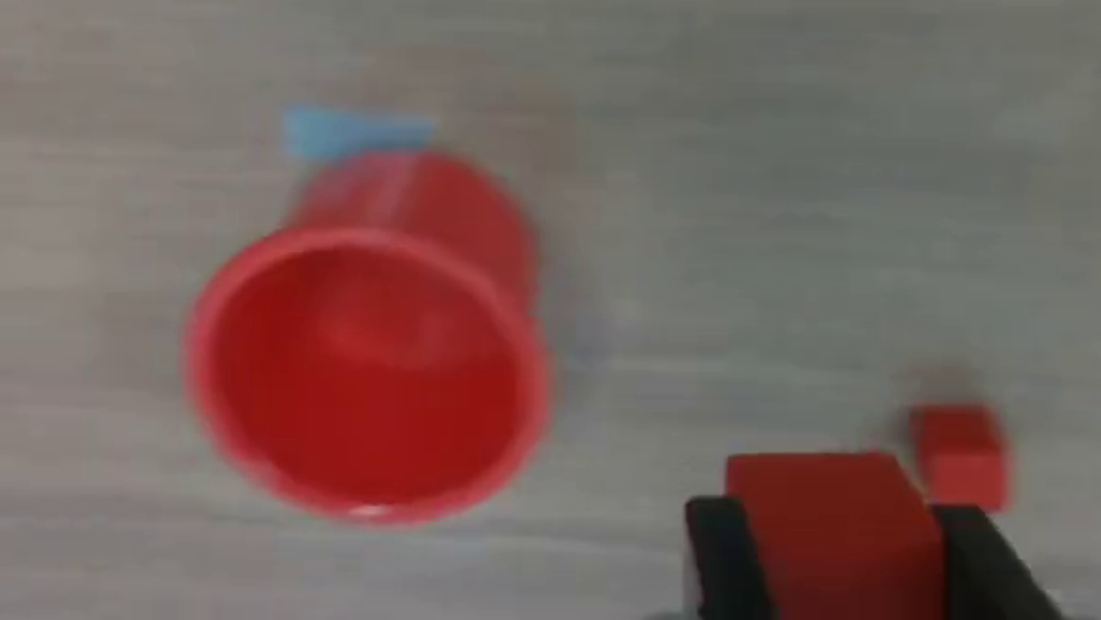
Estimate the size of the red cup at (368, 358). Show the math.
Actual size ≈ 10.6 cm
Opposite edges: (368, 154), (368, 520)
Size in the image = 520 − 154 = 366 px
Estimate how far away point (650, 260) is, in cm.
37.3
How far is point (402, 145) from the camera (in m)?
0.358
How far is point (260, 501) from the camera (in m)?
0.417
